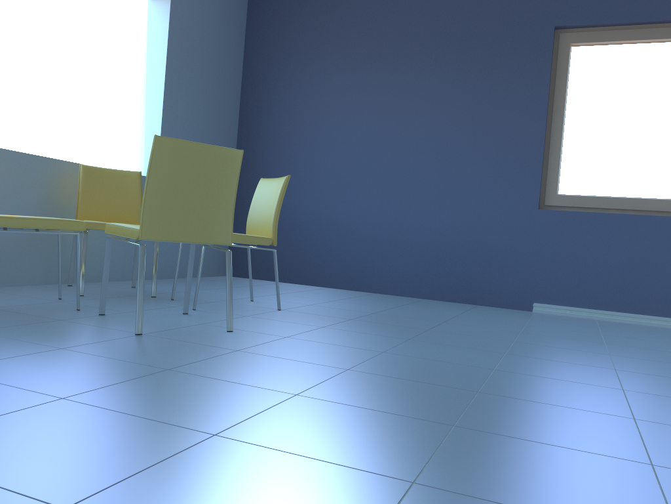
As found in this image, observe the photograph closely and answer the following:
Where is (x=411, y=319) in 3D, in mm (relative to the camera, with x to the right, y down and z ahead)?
(406, 357, 3090)

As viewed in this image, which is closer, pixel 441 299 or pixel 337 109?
pixel 441 299

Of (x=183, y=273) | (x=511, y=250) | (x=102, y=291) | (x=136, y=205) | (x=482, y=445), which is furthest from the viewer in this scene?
(x=183, y=273)

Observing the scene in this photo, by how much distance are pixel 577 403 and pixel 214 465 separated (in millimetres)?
1057

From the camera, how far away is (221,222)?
2.23 metres

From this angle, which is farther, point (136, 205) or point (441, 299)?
point (441, 299)

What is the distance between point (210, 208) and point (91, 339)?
2.06 feet

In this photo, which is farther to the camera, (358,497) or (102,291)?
(102,291)

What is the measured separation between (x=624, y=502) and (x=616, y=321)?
319 cm

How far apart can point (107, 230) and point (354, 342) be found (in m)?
1.09

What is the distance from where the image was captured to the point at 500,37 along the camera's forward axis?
415 cm

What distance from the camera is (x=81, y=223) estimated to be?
2435 millimetres

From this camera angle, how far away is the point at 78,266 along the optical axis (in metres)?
2.44

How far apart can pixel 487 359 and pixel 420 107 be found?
270 centimetres

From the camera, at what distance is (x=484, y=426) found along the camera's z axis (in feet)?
4.25

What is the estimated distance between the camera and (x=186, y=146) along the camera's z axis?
2064 mm

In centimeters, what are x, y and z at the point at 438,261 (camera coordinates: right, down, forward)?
(76, 7, 430)

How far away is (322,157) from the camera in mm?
4661

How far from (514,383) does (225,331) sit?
1.09 metres

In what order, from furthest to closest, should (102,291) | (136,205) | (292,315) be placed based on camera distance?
(136,205), (292,315), (102,291)

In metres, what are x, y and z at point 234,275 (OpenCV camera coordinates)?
(-0.86, 0.20, 4.96)

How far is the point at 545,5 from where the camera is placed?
13.2ft

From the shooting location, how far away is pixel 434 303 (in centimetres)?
407
